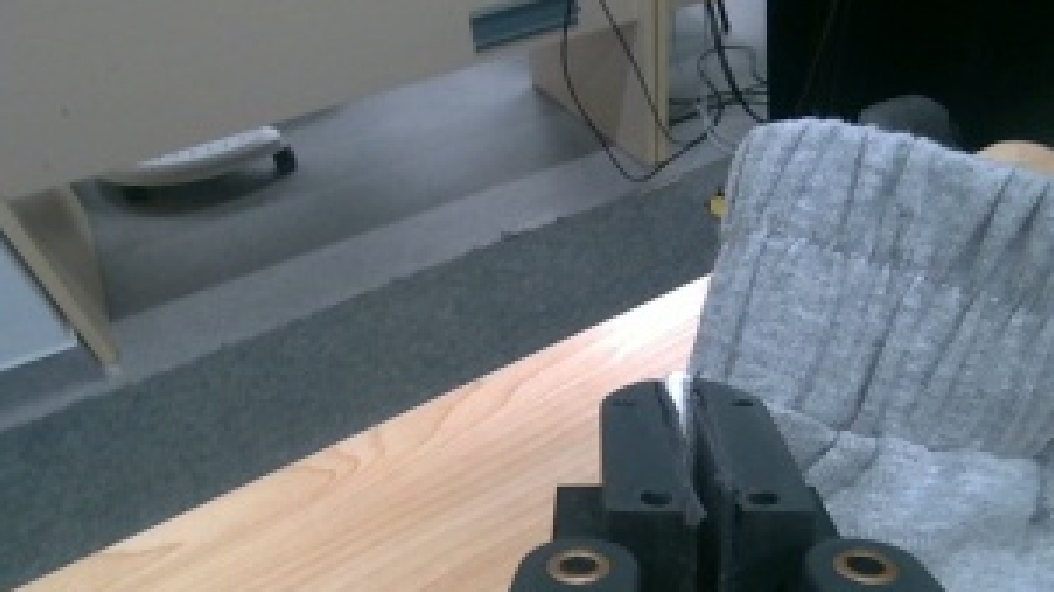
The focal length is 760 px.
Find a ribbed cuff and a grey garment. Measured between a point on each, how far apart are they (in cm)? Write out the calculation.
Ribbed cuff: pixel (936, 281), depth ≈ 14.6 cm
Grey garment: pixel (1034, 348), depth ≈ 15.3 cm
Gap across the image ≈ 2.6 cm
Depth gap = 15.3 - 14.6 = 0.7 cm
Straight-line distance = √(gap across the image² + depth gap²) = √(2.6² + 0.7²) = 2.7 cm
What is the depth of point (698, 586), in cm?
8.9
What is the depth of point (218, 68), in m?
1.168
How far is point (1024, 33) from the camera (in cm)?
120.1
